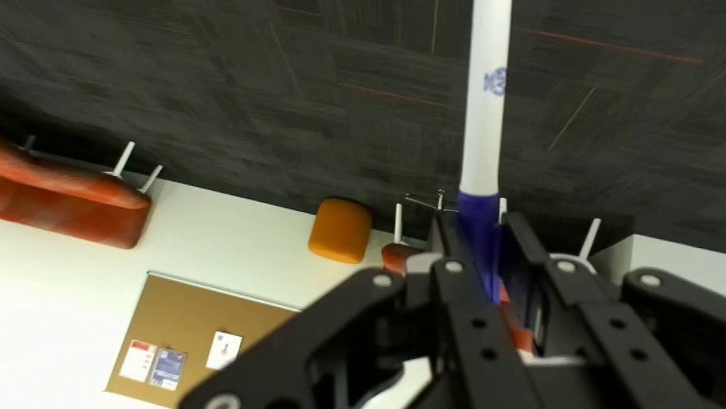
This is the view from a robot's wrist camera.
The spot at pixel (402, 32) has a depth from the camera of 1.99 m.
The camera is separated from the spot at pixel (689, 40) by 1.52 m.
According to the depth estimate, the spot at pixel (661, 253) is 3.58 m from the camera.
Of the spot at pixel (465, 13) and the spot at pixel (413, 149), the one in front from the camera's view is the spot at pixel (465, 13).
